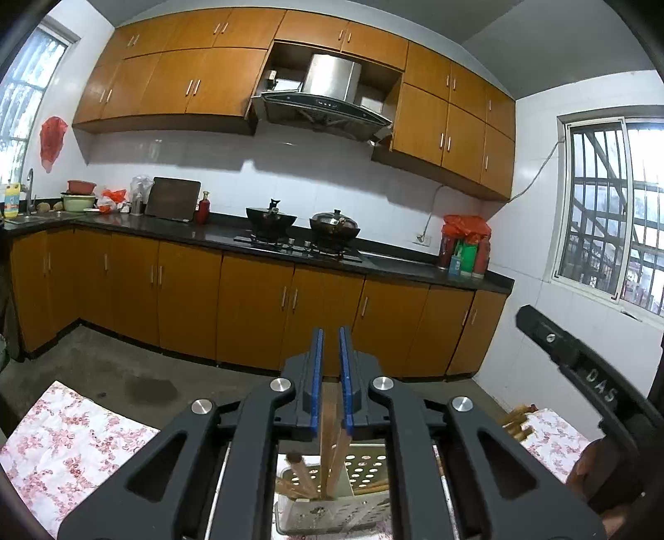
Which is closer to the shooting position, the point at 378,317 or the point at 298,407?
the point at 298,407

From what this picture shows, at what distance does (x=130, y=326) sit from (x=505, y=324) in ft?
8.451

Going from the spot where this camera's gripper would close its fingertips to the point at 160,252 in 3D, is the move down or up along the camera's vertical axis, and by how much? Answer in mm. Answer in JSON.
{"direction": "up", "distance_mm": 126}

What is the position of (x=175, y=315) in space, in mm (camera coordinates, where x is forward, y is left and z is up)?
(1241, 877, -257)

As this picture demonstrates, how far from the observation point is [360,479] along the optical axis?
20.9cm

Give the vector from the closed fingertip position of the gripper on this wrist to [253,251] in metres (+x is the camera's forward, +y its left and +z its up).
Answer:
(1.110, 0.386, 0.126)

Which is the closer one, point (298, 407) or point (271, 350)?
point (298, 407)

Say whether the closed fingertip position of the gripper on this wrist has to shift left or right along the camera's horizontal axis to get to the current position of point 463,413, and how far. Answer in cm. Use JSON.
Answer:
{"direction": "right", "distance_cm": 4.0}

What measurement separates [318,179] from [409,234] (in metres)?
0.829

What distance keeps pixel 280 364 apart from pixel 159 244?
968 mm

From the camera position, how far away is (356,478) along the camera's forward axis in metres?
0.209

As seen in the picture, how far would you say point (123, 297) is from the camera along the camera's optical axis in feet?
3.794

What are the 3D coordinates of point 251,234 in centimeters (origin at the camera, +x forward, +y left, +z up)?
(157.9, 50.9, 22.9)

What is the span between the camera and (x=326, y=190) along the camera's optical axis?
5.862 ft

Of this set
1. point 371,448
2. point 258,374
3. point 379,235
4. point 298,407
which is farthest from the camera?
point 379,235

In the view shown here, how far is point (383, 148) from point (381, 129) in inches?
5.86

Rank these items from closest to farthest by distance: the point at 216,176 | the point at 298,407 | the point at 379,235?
the point at 298,407 → the point at 216,176 → the point at 379,235

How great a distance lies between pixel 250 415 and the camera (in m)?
0.062

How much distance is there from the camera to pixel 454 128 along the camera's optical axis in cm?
146.0

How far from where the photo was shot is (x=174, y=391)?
1039 mm

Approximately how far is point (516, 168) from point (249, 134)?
2.109 m

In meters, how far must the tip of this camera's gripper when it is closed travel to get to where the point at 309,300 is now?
1.227

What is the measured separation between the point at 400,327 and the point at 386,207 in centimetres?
91.3

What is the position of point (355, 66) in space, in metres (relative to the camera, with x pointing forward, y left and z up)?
(1.318, -0.161, 1.363)

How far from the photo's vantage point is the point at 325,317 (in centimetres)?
138.2

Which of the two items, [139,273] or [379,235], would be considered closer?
[139,273]

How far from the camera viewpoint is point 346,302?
1382mm
